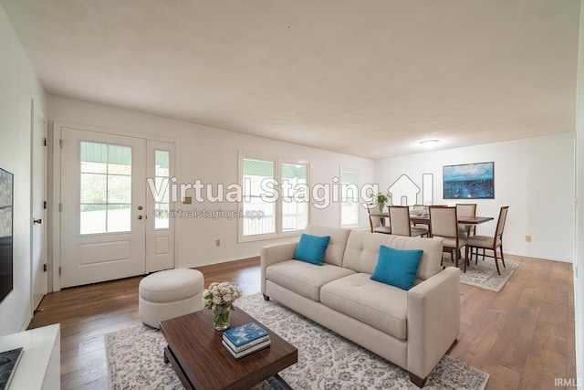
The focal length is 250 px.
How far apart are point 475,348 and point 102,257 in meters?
4.32

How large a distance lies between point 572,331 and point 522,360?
874 millimetres

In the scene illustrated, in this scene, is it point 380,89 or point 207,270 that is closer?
point 380,89

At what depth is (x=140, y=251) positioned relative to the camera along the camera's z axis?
374cm

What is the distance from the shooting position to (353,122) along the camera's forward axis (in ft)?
13.7

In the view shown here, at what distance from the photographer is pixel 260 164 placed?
5.23 meters

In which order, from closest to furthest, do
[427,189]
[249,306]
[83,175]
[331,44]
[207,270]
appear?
1. [331,44]
2. [249,306]
3. [83,175]
4. [207,270]
5. [427,189]

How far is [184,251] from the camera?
13.6 ft

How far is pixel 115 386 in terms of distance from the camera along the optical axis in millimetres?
1620

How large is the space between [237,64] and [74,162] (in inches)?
102

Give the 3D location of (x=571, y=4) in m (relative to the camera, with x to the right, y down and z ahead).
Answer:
(1.79, -1.22, 1.62)

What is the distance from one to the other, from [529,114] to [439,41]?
282cm

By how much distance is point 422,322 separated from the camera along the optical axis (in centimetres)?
158

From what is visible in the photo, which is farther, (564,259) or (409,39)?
(564,259)

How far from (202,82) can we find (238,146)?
2087 millimetres

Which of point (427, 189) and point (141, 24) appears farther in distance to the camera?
point (427, 189)

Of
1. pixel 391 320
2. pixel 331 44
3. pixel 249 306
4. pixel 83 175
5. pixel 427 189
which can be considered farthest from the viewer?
pixel 427 189

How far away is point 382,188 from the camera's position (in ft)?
25.0

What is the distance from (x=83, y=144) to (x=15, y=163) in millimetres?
1480

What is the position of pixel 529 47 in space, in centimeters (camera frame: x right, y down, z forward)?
(194, -121, 207)

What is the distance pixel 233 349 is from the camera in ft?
4.60

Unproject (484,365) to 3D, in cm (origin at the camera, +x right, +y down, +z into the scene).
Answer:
(139, 123, 183)

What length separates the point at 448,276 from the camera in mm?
1914
